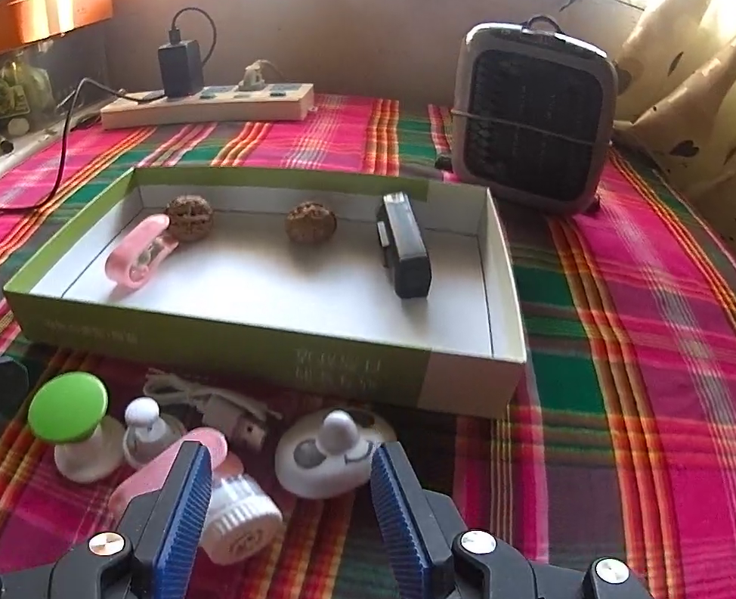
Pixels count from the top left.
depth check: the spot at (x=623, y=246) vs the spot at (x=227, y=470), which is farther the spot at (x=623, y=246)
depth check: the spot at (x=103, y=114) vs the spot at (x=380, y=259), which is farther the spot at (x=103, y=114)
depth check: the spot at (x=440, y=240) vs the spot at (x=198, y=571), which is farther the spot at (x=440, y=240)
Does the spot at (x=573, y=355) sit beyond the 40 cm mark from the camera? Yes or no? no
